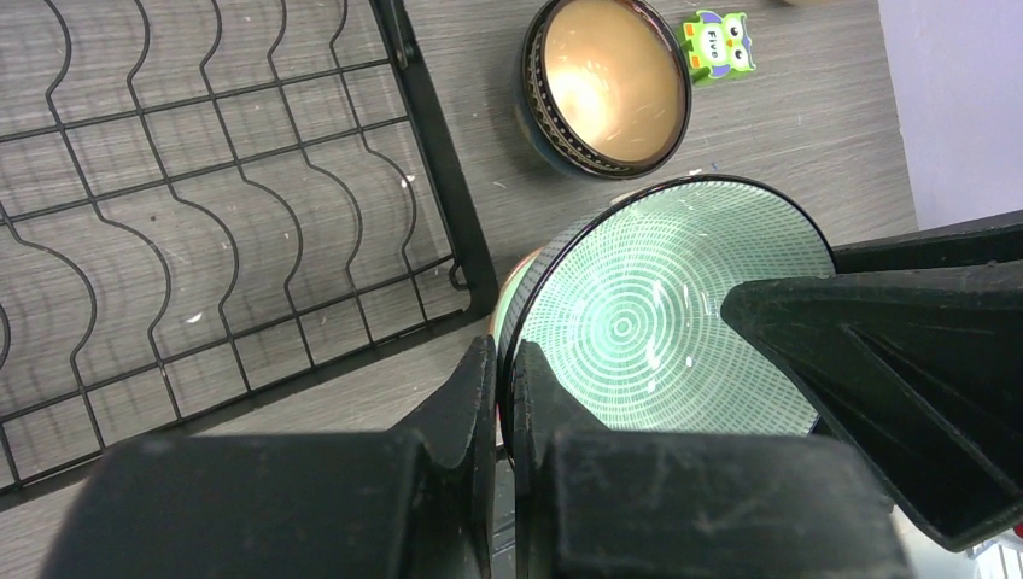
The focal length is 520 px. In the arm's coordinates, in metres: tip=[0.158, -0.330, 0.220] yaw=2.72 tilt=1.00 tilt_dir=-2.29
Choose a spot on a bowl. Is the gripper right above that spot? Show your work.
Bowl: at (602, 85)
Going straight down, the gripper lands at: (377, 338)
Error right in the image ≈ 0.147 m
Error up in the image ≈ 0.176 m
Image right, in the arm's axes = (cos(yaw), sin(yaw)) = (cos(2.72), sin(2.72)) = (-0.912, 0.409)
Image up, in the arm's axes = (-sin(yaw), cos(yaw)) = (-0.409, -0.912)
Move = error right * image right + error up * image up = 0.147 * (-0.912, 0.409) + 0.176 * (-0.409, -0.912) = (-0.206, -0.100) m
Goal = tip + move = (0.158, -0.330) + (-0.206, -0.100) = (-0.048, -0.430) m
Length of the move = sqrt((-0.206)^2 + (-0.100)^2) = 0.229 m
Lined up (within 0.02 m)? 0.229 >= 0.02, so no
